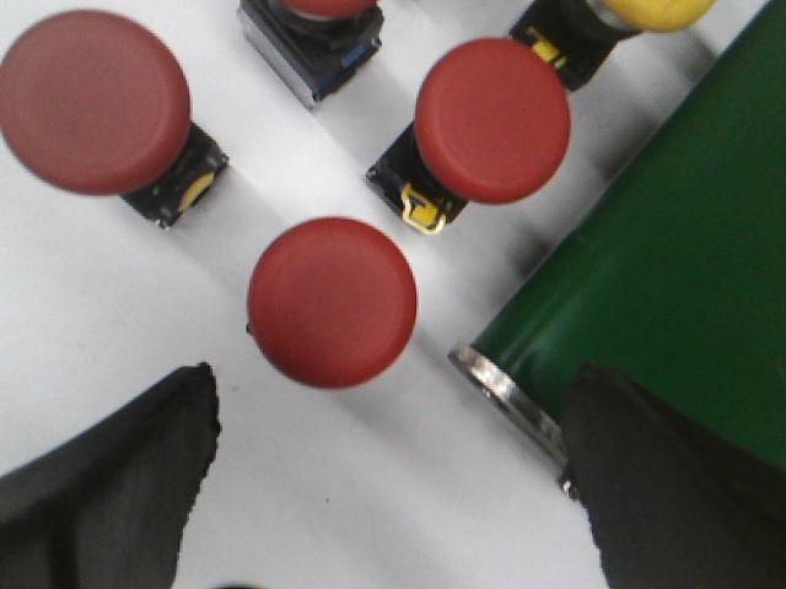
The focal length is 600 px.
Prompt: Would it be a mistake to describe the red button @ (493, 115) as being to the left of the yellow button @ (645, 19) in this photo?
Response: no

Prompt: From the camera's viewpoint, on which side of the red button @ (493, 115) is the yellow button @ (645, 19) not located: right or left?
Response: left

Prompt: If a horizontal line sweeps up the photo from its bottom edge, which would it touch first, the red button @ (493, 115) or the yellow button @ (645, 19)?
Response: the red button

